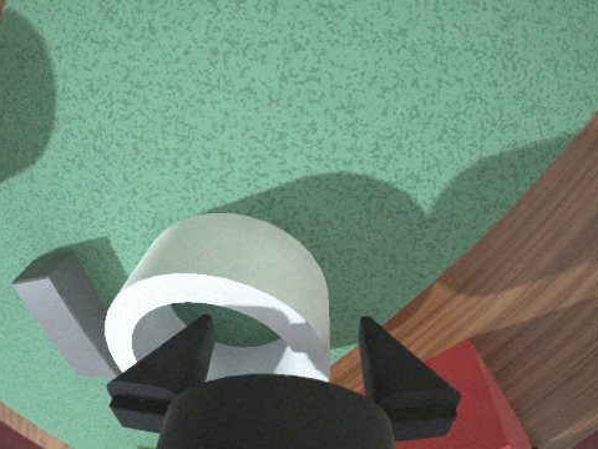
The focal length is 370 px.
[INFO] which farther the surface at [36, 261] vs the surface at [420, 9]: The surface at [36, 261].
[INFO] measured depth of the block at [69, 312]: 17.0 cm.
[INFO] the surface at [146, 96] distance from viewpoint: 14.2 cm.
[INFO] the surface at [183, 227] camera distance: 16.0 cm.
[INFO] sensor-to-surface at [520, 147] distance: 14.5 cm.
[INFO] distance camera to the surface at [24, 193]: 16.7 cm.
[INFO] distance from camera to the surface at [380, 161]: 15.2 cm.
